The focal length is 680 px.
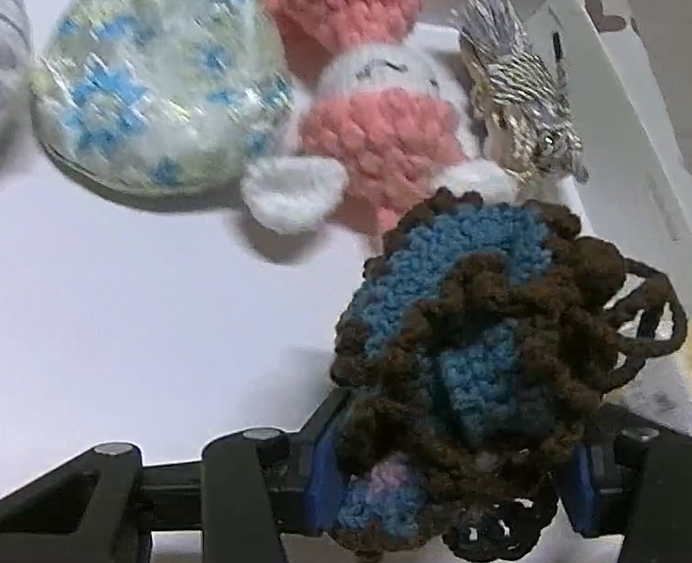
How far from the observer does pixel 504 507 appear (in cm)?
12.2

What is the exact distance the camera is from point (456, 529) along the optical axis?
0.403 ft

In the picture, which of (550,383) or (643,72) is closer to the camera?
(550,383)

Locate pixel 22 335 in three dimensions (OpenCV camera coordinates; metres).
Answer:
(-0.097, 0.017, 0.186)

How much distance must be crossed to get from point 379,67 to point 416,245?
11.3 cm

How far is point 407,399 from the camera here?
11.8 centimetres

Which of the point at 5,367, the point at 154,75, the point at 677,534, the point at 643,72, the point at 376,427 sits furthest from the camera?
the point at 643,72

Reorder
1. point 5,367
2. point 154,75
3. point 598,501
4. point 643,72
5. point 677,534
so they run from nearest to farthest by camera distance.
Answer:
1. point 677,534
2. point 598,501
3. point 5,367
4. point 154,75
5. point 643,72

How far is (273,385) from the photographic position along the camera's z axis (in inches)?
8.50

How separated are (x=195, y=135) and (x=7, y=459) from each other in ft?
0.37

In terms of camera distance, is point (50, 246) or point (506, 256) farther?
point (50, 246)

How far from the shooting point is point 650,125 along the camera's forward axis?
352 millimetres

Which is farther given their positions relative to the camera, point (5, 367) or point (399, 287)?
point (5, 367)

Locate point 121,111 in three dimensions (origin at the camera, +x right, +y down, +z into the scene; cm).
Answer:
(-7.2, -5.2, 20.2)

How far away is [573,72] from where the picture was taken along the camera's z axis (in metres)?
0.32

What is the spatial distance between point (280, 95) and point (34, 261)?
9.8cm

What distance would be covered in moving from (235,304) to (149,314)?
29 mm

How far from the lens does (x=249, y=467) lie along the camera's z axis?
3.80 inches

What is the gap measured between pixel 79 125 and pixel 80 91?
0.037ft

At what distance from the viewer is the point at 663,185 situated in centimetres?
28.1

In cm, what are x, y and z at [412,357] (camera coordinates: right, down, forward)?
(1.1, 1.3, 11.6)

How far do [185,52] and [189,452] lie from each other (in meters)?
0.13

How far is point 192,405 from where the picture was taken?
0.20 m
